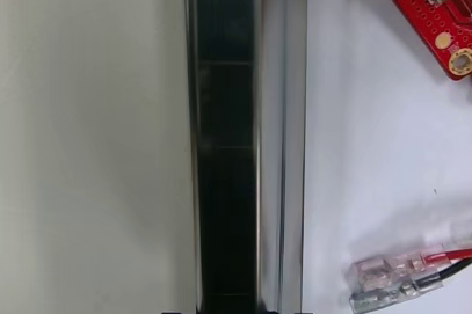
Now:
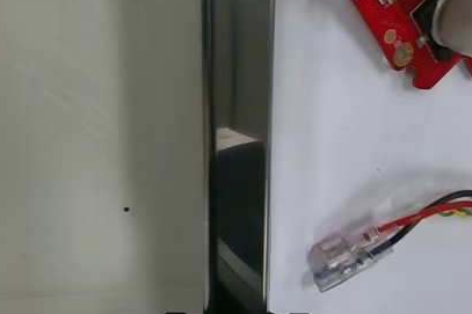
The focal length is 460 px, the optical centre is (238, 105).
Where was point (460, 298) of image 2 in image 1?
out of view
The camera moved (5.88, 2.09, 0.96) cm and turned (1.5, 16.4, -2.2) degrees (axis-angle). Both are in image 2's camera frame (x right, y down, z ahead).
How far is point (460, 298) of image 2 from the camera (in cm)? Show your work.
Match in image 1: out of view, so can't triangulate
Estimated depth ≈ 15.8 cm
